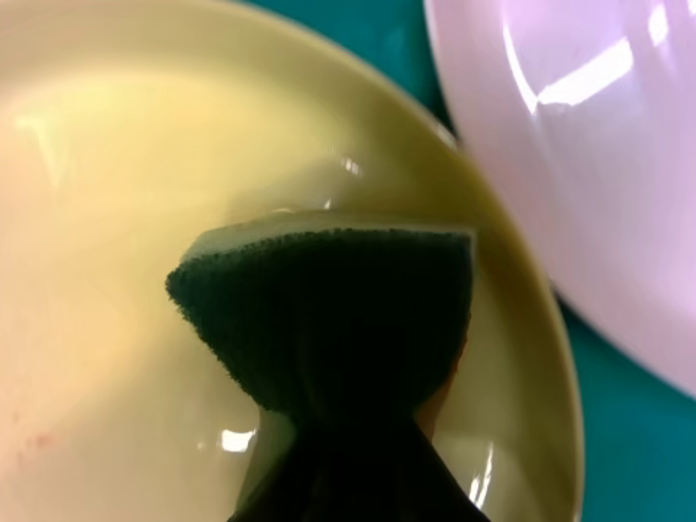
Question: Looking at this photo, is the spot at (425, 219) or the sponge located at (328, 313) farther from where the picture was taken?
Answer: Checking the spot at (425, 219) against the sponge located at (328, 313), the farther from the camera turns out to be the spot at (425, 219).

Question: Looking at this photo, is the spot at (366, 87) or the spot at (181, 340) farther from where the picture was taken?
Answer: Checking the spot at (366, 87) against the spot at (181, 340), the farther from the camera turns out to be the spot at (181, 340).

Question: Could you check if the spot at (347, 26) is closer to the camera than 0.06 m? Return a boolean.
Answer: False

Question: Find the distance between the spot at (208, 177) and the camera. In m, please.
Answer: The depth of the spot at (208, 177) is 0.115 m.

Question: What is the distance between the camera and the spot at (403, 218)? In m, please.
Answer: The estimated depth of the spot at (403, 218) from the camera is 0.108 m.

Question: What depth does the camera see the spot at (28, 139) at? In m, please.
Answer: The estimated depth of the spot at (28, 139) from the camera is 0.118 m.

